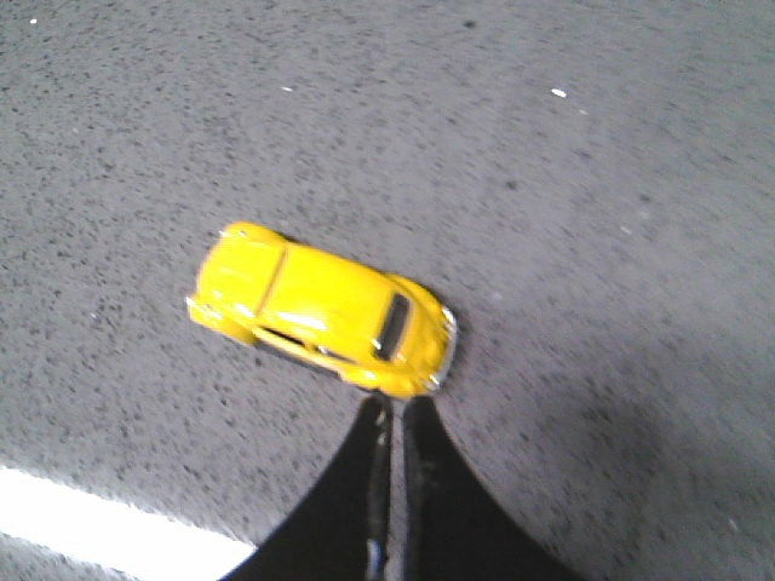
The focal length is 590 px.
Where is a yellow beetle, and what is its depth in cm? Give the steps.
Position in the image: (369, 326)
Opposite edges: (202, 264), (450, 357)
Size in pixels = sqrt((450 - 202)^2 + (357 - 264)^2) = 265 px
Actual size ≈ 10.9 cm
Distance = focal length * actual size / size in pixels = 590 * 10.9 / 265 = 24.3 cm
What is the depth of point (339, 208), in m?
0.275
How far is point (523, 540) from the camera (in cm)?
6.8
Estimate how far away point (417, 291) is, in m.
0.240
